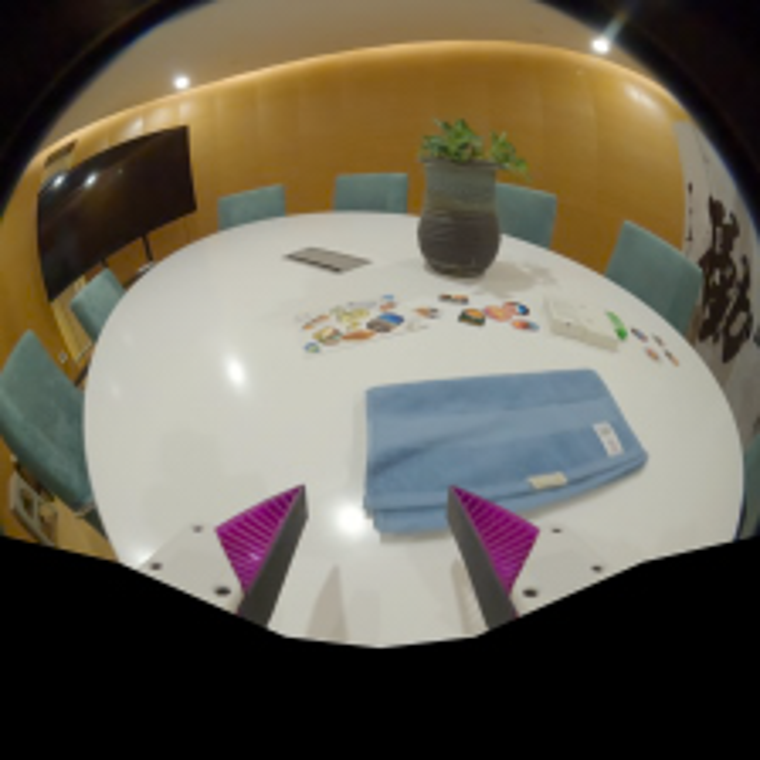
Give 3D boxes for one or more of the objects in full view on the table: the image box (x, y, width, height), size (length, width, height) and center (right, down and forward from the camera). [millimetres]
1. blue towel: [366, 370, 282, 163]; [339, 173, 25]; [154, 61, 297] mm

